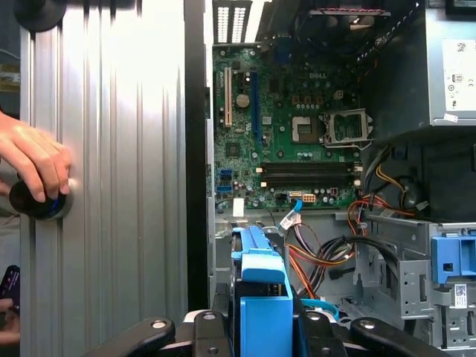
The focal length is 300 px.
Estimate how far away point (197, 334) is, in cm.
9.7
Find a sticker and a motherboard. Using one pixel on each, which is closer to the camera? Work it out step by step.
Sticker: pixel (458, 51), depth ~ 31.6 cm
Motherboard: pixel (293, 128), depth ~ 44.3 cm
Compare the depths: 31.6 < 44.3
Closer to the camera: sticker
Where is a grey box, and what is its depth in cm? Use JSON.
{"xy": [413, 82], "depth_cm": 33.6}
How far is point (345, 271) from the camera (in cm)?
45.4
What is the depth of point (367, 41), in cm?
37.5
